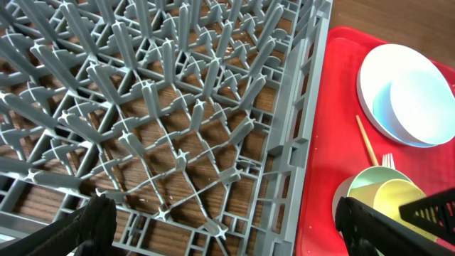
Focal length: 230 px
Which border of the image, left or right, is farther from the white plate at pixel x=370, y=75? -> Left.
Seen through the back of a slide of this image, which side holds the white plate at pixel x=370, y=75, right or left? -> Left.
